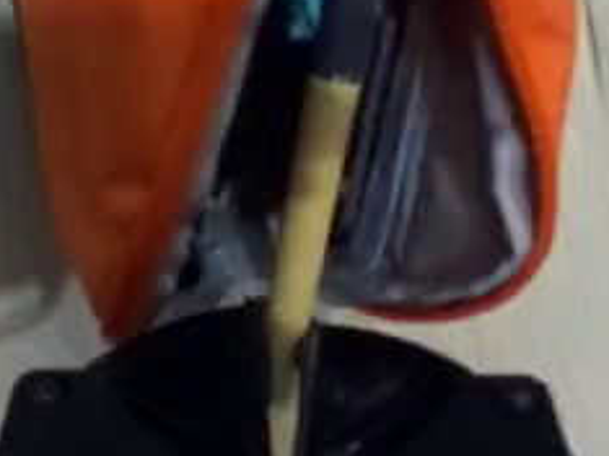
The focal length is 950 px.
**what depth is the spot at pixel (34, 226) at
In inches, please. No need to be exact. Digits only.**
10

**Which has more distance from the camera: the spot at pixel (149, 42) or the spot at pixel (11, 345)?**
spot at pixel (11, 345)

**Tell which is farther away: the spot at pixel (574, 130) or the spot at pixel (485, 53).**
spot at pixel (574, 130)

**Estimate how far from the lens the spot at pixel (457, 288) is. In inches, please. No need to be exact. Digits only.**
8

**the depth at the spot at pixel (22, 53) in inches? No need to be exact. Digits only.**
9

